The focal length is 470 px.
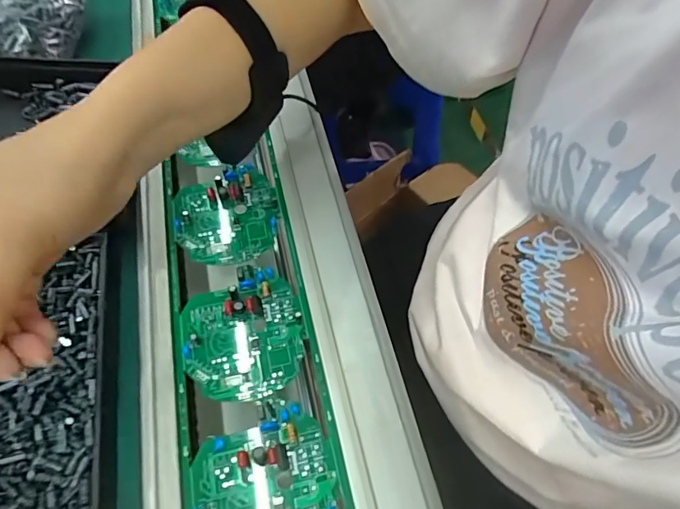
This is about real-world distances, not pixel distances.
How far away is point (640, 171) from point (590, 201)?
27mm

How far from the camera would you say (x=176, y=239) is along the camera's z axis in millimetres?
369

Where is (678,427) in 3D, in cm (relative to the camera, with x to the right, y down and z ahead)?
(16.8, 8.6, 22.8)

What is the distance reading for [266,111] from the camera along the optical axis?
34.6 cm

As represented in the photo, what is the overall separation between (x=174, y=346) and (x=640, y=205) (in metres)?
0.294

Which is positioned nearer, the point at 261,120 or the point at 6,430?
the point at 6,430

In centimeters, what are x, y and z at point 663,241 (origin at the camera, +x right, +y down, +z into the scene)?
(15.0, -0.6, 21.3)

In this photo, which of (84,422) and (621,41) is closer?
(621,41)

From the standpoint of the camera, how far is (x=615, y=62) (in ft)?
0.764

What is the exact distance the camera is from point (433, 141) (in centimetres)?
115.3

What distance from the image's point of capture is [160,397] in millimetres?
304

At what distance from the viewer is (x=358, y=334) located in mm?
320

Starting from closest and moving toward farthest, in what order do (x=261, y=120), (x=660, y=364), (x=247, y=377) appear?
1. (x=660, y=364)
2. (x=247, y=377)
3. (x=261, y=120)

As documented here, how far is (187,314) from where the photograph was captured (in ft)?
1.104

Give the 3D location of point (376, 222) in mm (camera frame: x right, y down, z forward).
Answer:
(87, -76, 1113)

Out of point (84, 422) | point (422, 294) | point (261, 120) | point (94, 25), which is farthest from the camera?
point (94, 25)

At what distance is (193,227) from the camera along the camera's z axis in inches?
14.80

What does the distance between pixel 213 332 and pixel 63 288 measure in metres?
0.100

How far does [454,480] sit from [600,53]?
1.390 feet

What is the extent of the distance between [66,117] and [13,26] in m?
0.274

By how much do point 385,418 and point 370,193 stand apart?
79.9 centimetres

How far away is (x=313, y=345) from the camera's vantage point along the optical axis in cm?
32.9

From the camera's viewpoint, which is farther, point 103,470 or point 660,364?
point 103,470
